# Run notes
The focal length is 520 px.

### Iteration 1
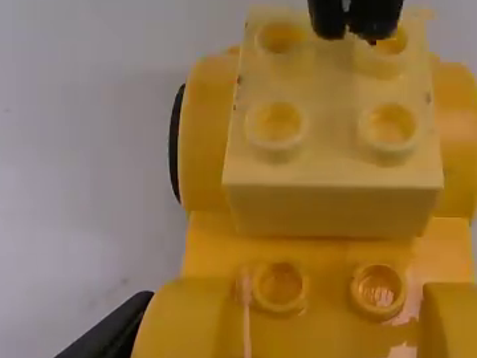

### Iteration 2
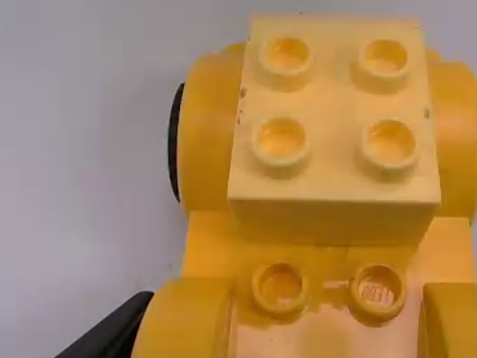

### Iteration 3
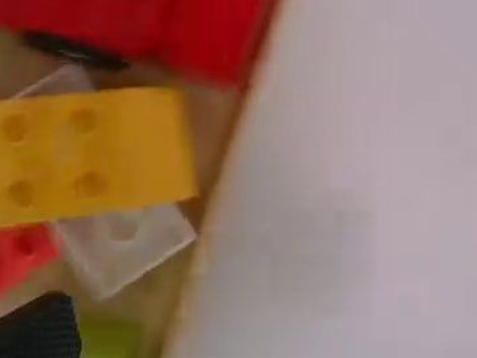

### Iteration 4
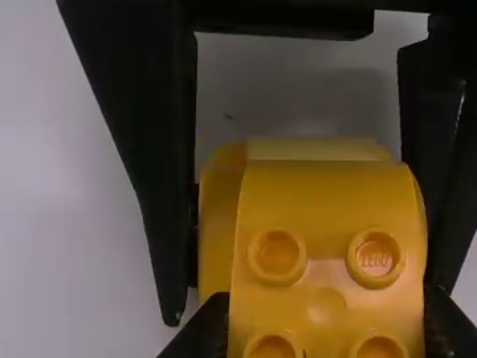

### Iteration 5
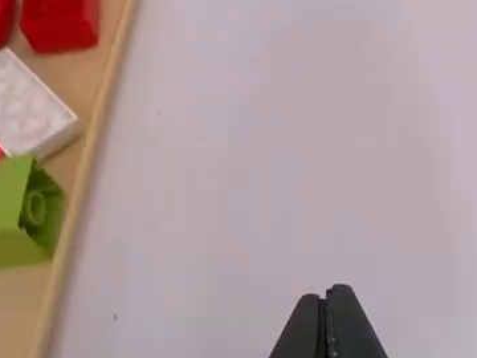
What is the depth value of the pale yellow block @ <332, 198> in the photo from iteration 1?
~8.1 cm

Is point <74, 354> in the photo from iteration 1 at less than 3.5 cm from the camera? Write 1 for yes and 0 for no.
0

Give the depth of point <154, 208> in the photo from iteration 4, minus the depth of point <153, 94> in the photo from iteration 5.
-15.1 cm

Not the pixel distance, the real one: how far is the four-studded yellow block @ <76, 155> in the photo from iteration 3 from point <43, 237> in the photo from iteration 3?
~3.5 cm

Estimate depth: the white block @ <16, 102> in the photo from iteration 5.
~24.7 cm

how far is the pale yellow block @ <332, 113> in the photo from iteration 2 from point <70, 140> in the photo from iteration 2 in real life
~7.5 cm

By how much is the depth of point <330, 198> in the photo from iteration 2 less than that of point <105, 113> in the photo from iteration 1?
5.7 cm

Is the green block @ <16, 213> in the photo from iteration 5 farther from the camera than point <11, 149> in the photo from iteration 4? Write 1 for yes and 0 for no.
1

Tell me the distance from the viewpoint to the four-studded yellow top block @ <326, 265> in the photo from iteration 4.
~8.6 cm

